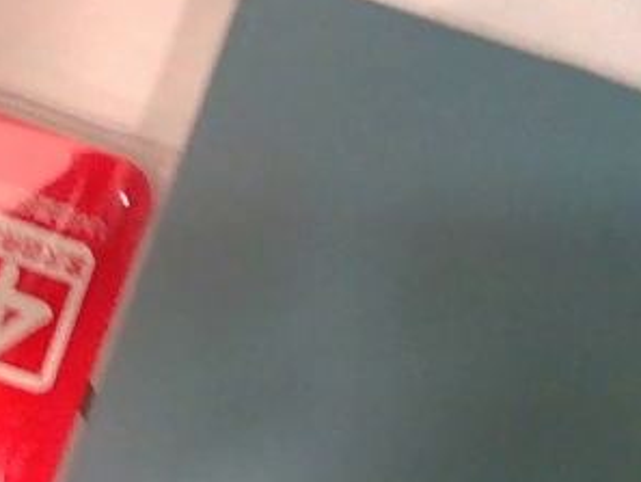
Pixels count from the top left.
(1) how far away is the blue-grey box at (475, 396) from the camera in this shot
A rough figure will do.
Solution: approximately 12 cm
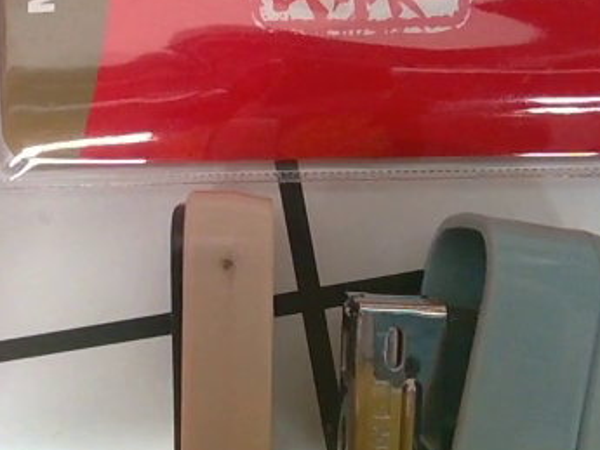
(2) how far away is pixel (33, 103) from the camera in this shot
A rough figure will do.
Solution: approximately 12 cm
